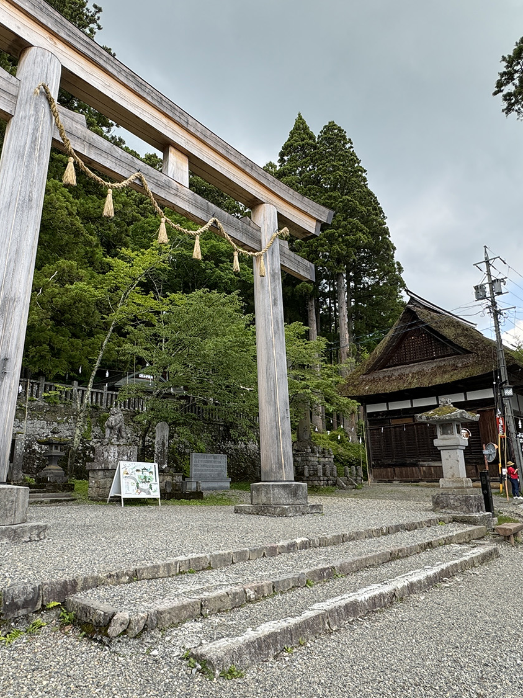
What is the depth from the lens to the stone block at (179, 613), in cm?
261.1
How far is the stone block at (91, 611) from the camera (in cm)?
249.8
